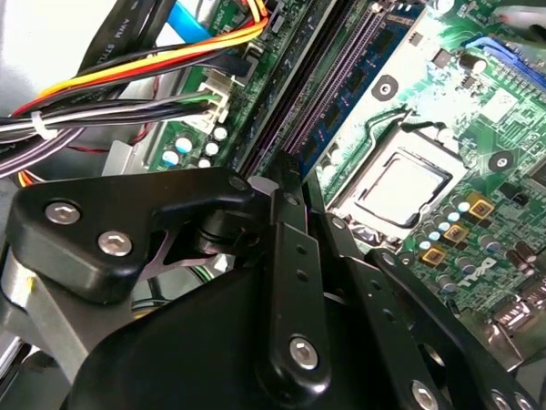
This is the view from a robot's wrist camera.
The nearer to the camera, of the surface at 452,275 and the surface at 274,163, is the surface at 274,163.
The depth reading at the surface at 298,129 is 16.7cm.
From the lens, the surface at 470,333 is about 10.2cm away.
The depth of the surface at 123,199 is 8.5cm.
